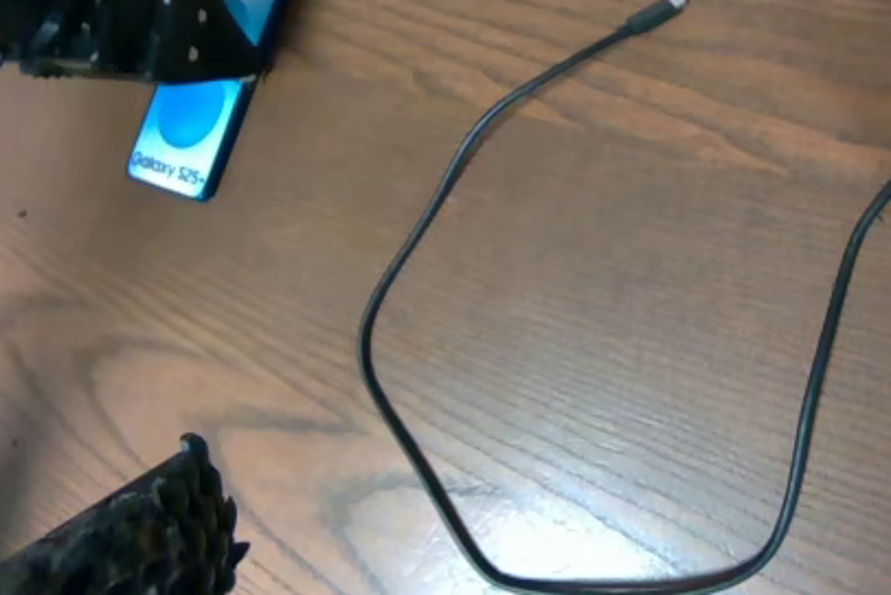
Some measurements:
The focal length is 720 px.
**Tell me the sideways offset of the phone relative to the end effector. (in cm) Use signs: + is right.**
-22.0

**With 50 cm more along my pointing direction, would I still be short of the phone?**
nope

